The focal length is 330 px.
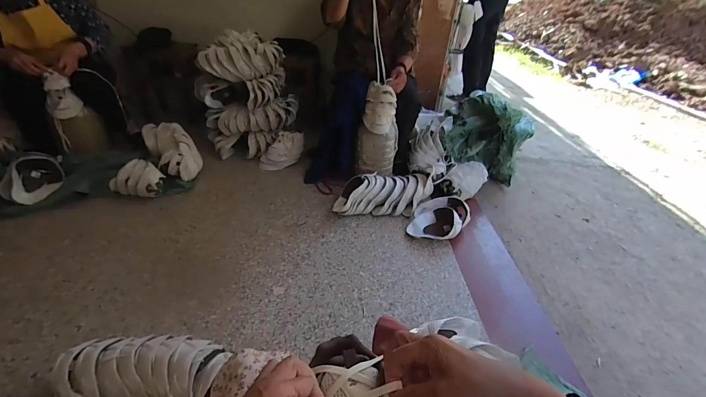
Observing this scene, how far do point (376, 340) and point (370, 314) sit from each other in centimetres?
54.8

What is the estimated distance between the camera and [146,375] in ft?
2.359

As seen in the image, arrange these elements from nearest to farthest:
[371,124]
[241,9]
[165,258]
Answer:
[165,258], [371,124], [241,9]

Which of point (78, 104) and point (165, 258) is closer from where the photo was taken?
point (165, 258)

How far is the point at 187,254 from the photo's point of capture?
3.907ft

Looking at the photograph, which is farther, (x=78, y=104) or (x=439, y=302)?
(x=78, y=104)

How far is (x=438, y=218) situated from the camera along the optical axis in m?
1.377

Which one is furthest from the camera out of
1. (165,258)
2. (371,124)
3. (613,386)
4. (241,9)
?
(241,9)

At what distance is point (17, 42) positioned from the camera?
1521mm

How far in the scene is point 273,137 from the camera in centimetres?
185.0

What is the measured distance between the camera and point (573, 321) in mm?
1102

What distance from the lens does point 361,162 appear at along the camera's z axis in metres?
1.552

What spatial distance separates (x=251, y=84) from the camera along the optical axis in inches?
65.77

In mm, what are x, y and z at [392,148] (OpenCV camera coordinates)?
(183, -233, 1533)

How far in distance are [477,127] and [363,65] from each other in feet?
2.245

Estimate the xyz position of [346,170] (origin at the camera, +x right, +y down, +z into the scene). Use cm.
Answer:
(-3.1, -13.5, 159.9)

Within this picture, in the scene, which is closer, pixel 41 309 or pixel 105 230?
pixel 41 309

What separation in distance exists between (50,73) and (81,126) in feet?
0.777

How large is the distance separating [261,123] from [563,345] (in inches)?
62.38

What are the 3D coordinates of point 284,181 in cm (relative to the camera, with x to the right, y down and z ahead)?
(-33.6, -8.2, 162.4)

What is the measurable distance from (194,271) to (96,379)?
1.437 ft

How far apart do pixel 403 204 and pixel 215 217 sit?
0.795 metres

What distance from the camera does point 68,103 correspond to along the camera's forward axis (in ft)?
4.802
